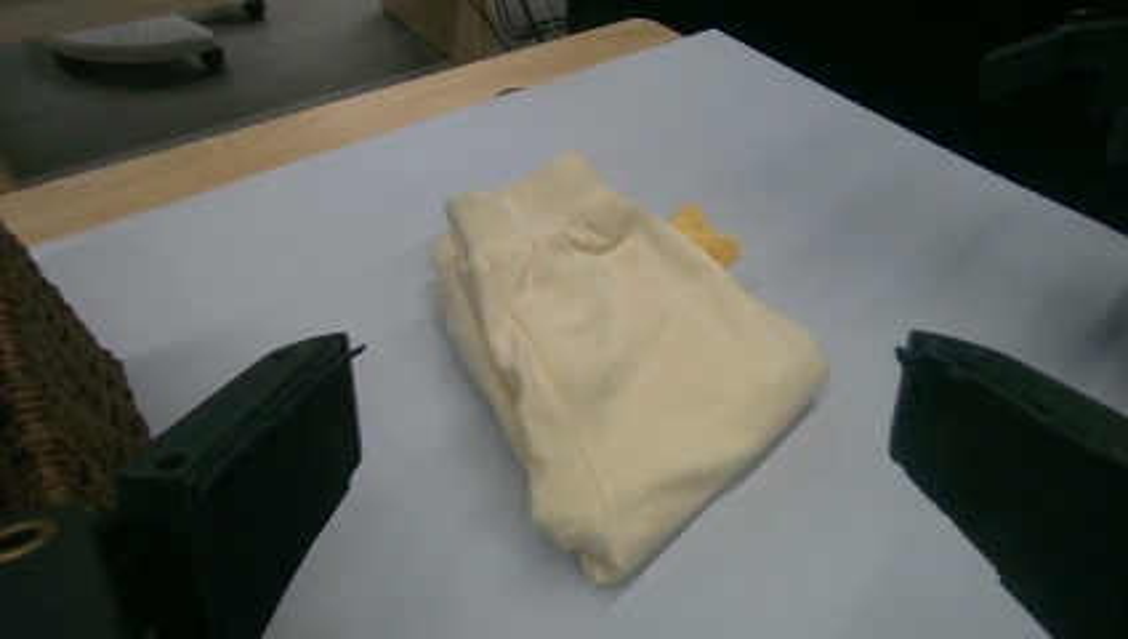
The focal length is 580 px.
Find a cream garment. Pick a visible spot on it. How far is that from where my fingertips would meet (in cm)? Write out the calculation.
Where the fingertips would meet: at (613, 358), depth ≈ 11.4 cm
Cream garment: at (647, 376), depth ≈ 28.2 cm
Forward = object depth - fingertip depth = 28.2 - 11.4 = 16.8 cm
Right of the fingertips ≈ 3.1 cm
Down from the fingertips ≈ 2.0 cm
Distance = √(forward² + right² + down²) = √(16.8² + 3.1² + 2.0²) = 17.2 cm
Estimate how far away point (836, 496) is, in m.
0.278
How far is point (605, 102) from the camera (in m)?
0.503
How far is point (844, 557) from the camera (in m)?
0.258
